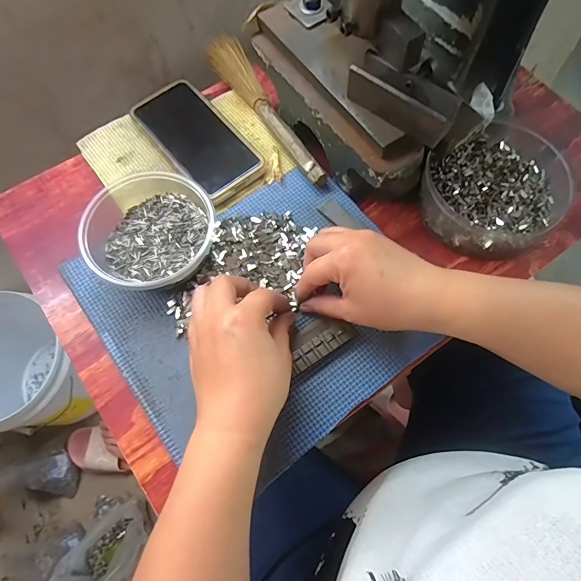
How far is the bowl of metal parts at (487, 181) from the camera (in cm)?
38.1
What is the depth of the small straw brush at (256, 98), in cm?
41.4
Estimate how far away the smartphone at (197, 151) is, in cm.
40.4
